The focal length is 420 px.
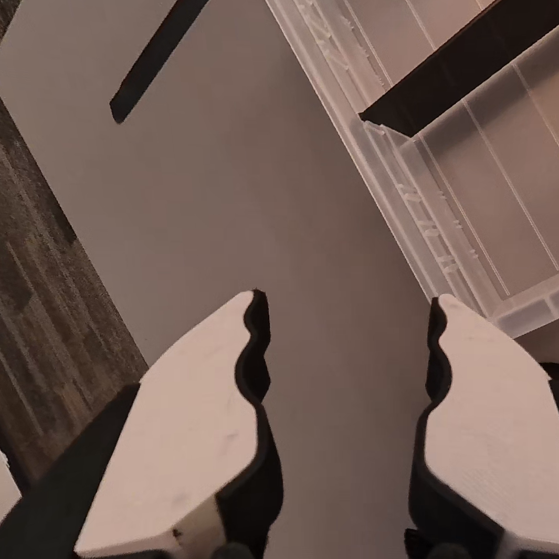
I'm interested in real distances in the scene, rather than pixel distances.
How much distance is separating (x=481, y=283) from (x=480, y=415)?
0.693 ft

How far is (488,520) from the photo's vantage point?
0.056 metres

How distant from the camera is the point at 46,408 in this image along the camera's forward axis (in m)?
2.117

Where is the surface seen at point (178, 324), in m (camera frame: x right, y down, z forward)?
(-0.098, 0.050, 0.456)

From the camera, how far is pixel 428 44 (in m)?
0.289

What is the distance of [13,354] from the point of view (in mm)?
2209

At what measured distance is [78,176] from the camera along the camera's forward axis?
0.517m

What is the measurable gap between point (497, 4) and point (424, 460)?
0.216 m

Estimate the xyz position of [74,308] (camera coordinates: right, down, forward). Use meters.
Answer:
(-0.804, 0.136, 1.878)

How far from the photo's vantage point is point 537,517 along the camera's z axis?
0.056 metres

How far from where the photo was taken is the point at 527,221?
26.0 cm

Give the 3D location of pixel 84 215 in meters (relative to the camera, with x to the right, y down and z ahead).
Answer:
(-0.206, -0.064, 0.521)

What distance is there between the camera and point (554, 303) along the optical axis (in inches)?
8.46

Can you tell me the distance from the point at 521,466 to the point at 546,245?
23.7cm

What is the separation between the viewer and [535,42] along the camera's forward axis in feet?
0.796
